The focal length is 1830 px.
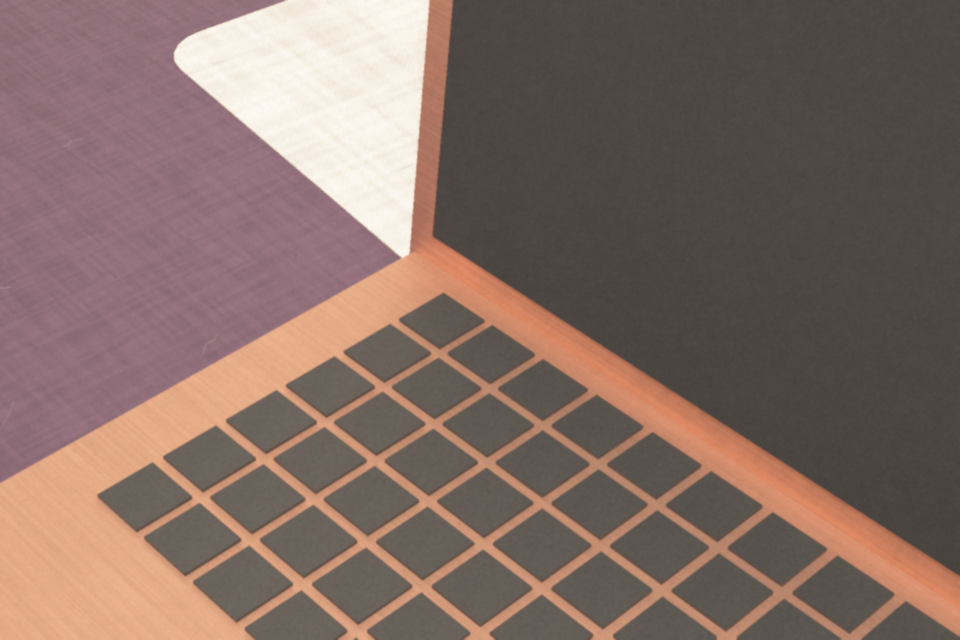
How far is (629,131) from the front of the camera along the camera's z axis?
1.406 ft

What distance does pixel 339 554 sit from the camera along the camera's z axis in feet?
1.37

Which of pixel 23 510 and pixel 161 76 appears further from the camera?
pixel 161 76

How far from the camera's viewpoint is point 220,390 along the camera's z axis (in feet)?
1.52

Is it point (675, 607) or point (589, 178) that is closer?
point (675, 607)

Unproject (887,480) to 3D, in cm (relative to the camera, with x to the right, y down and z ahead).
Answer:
(9.1, 3.6, 40.6)

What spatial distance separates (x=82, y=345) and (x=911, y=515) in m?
0.23

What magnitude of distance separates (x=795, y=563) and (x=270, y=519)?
12.1 centimetres

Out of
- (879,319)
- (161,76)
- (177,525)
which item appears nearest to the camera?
(879,319)

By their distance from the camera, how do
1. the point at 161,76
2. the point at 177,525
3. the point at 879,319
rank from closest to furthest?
the point at 879,319, the point at 177,525, the point at 161,76

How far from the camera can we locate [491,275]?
1.593ft

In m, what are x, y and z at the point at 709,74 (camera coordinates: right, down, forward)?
(0.051, -0.054, 0.404)

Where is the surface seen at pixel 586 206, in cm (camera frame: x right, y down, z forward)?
(2.6, -2.8, 44.8)

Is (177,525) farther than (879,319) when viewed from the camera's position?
Yes

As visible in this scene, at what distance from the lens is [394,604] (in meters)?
0.41

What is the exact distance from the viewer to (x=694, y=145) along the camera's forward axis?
415 millimetres

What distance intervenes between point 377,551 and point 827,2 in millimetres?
158

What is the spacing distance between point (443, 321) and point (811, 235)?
0.12 metres

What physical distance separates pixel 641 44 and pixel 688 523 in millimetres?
111

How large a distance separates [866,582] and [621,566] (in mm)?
55

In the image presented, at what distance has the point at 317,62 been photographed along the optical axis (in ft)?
1.99

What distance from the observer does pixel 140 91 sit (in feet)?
1.95

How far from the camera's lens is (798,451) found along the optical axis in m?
0.42
